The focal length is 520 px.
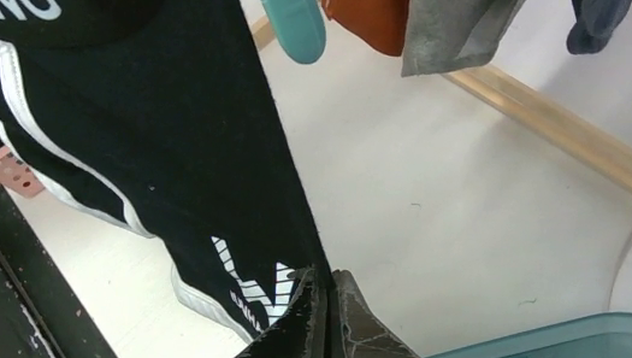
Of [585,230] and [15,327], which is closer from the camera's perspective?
[585,230]

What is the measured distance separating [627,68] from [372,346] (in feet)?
1.878

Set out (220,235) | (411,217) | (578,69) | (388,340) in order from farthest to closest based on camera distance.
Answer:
(578,69) → (411,217) → (220,235) → (388,340)

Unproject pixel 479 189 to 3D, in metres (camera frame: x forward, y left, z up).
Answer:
(0.501, -0.160, -0.011)

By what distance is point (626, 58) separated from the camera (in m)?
0.548

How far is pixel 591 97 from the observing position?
531mm

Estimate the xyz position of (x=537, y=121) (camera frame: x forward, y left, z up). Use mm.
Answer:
(523, -224, 58)

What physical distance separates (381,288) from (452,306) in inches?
2.57

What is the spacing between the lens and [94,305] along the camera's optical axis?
1.679 ft

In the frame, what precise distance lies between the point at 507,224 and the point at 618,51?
0.240 meters

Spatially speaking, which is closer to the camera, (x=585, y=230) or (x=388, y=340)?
(x=388, y=340)

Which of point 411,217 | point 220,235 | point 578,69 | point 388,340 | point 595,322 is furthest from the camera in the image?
point 578,69

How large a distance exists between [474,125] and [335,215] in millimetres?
172

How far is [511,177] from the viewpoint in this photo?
50.2 cm

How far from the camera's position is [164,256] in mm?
524

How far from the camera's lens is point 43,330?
51.1cm

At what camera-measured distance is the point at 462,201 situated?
1.634ft

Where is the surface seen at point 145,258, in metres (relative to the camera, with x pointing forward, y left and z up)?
(0.526, 0.172, -0.081)

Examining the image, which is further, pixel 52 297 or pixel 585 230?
pixel 52 297

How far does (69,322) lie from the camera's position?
1.689 ft

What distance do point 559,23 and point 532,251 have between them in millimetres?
277

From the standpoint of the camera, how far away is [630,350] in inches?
13.70

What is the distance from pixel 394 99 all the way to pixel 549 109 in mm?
158
